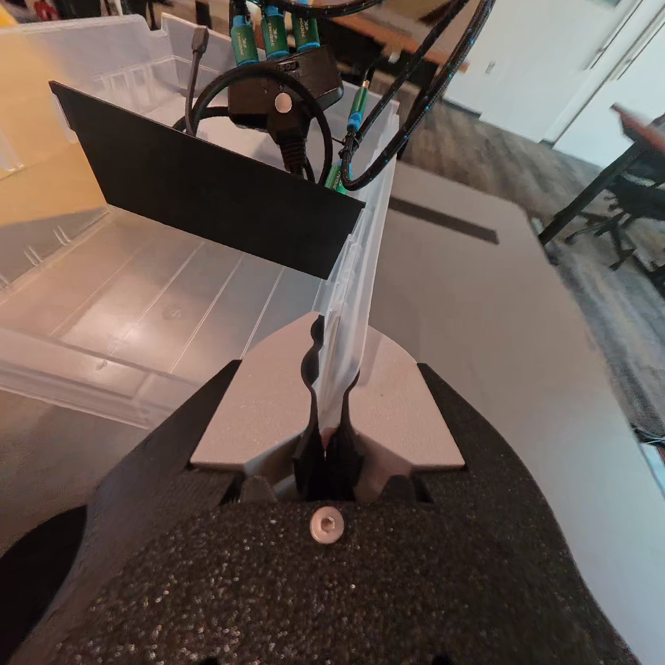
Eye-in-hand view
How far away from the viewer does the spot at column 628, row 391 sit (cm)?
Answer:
143.5 centimetres
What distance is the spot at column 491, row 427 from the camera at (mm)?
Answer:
73 millimetres
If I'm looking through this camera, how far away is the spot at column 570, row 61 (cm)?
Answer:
316.5 centimetres
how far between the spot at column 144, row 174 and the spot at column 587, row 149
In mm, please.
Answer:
5589 millimetres
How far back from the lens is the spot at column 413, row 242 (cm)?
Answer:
41.4 centimetres
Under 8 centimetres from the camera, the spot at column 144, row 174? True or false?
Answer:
False
